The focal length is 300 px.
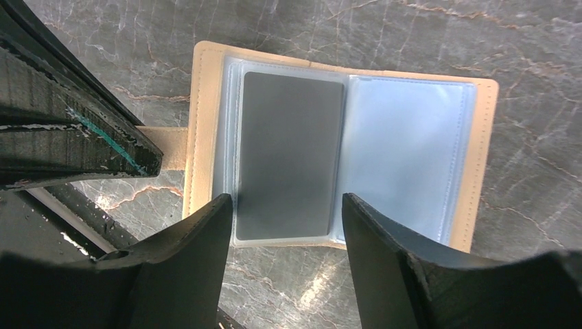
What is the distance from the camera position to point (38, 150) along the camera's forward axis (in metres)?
0.105

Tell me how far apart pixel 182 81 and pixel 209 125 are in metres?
0.063

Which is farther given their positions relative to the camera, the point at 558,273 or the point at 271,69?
the point at 271,69

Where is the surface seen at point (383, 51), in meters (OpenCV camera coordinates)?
(0.051, -0.063, 0.162)

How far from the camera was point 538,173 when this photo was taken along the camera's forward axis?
0.152 m

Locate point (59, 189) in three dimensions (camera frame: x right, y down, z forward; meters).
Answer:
(-0.175, 0.018, 0.223)

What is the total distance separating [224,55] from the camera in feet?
0.468

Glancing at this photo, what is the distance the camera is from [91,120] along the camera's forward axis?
10.8cm

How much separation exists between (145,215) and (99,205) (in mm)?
39

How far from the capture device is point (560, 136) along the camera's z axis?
5.85 inches

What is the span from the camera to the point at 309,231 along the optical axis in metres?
0.166

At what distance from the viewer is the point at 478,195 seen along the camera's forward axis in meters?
0.159

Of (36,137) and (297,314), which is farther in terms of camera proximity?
(297,314)

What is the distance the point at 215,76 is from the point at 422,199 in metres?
0.125

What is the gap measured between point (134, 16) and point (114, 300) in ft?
0.645

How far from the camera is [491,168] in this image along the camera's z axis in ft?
0.514

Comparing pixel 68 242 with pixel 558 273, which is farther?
pixel 68 242

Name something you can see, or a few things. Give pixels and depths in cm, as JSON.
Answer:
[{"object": "card holder", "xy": [482, 172], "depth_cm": 15.7}]
